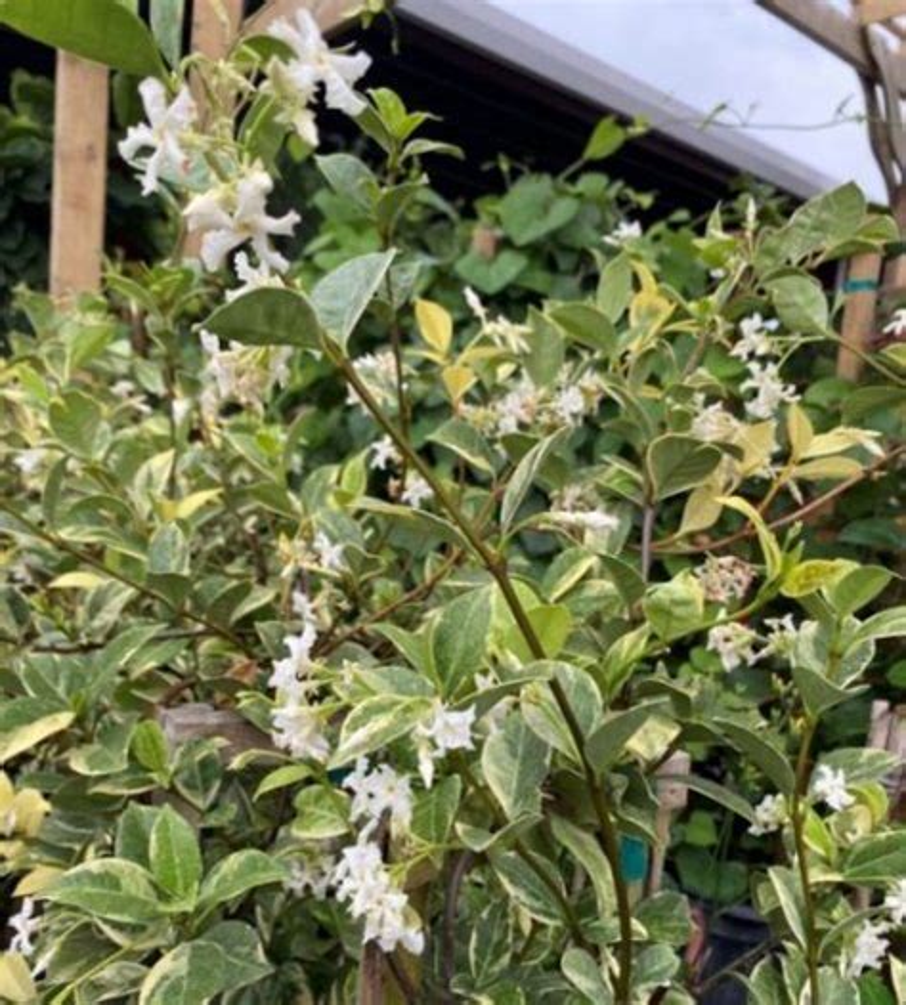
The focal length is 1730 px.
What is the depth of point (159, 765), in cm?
64.2
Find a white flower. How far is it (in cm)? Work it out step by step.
Position in the image: (159, 134)
Edge pixels: (148, 193), (163, 85)
Apparent size = √((163 - 148)² + (193 - 85)²) = 109 px
Physical size ≈ 3.0 cm
Distance from the camera = focal length · physical size / apparent size = 1730 · 3.0 / 109 = 47.6 cm
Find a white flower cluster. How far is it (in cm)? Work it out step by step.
Position in the image: (226, 163)
Edge pixels: (188, 228), (322, 37)
Apparent size = √((322 - 188)² + (228 - 37)²) = 233 px
Physical size ≈ 6.4 cm
Distance from the camera = focal length · physical size / apparent size = 1730 · 6.4 / 233 = 47.5 cm
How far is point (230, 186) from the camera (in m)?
0.471
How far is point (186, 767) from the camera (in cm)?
65.2
